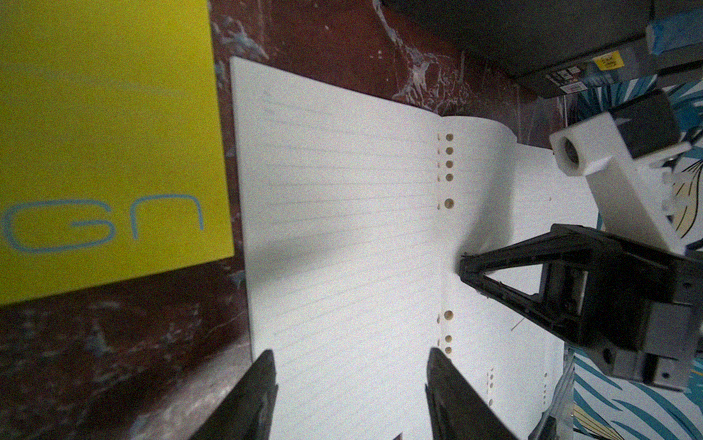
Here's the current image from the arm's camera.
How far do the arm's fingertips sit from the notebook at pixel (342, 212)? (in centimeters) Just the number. 6.8
